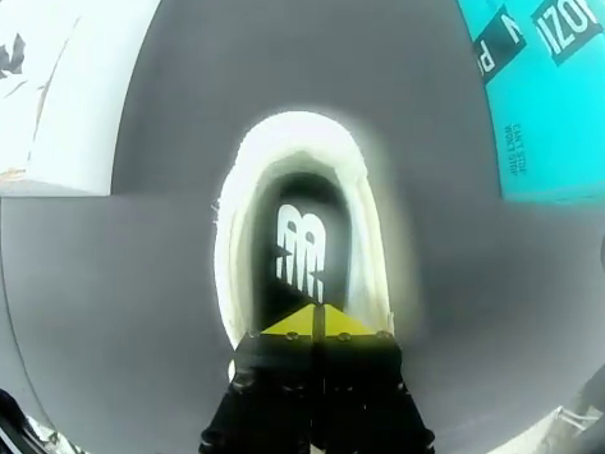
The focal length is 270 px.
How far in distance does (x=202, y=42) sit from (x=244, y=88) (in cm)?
7.0

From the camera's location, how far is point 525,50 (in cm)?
13.4

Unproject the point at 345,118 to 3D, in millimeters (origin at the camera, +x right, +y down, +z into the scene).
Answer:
(34, -86, 200)

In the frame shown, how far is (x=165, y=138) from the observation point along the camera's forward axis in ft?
0.627

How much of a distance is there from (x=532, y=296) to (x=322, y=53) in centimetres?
33.9

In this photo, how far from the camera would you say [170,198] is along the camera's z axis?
0.193m

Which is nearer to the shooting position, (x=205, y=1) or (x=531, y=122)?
(x=531, y=122)

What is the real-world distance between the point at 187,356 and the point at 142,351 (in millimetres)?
46

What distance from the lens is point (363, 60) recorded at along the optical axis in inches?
7.87

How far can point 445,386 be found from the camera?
8.33 inches

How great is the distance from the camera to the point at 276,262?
161 mm

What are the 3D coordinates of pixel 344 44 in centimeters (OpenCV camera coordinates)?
(3.5, -16.2, 19.9)

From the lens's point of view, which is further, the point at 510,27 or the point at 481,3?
the point at 481,3

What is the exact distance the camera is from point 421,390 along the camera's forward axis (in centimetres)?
21.0

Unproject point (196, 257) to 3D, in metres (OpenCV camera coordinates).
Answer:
(-0.081, 0.024, 0.195)

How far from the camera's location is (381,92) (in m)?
0.202

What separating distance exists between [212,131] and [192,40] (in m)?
0.101

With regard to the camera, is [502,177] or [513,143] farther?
[502,177]

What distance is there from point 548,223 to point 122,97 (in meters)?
0.464

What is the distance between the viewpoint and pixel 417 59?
0.203 meters

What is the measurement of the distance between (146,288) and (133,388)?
0.381ft
